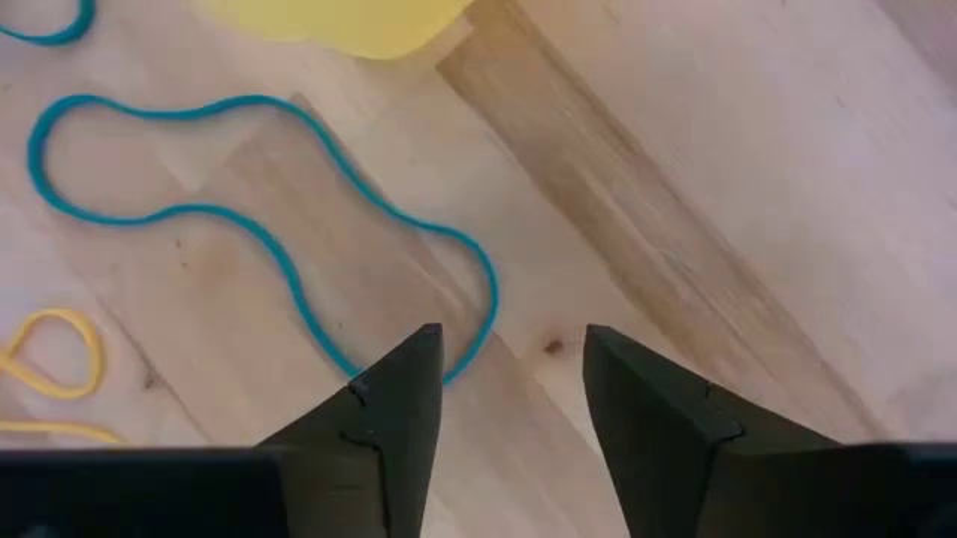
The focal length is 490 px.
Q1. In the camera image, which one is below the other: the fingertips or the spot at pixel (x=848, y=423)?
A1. the spot at pixel (x=848, y=423)

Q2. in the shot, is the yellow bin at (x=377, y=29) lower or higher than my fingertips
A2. higher

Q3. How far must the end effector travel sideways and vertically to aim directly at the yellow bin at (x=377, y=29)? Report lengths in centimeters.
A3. 3.5 cm left, then 6.8 cm up

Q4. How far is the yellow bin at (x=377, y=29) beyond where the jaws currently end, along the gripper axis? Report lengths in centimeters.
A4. 3.6 cm

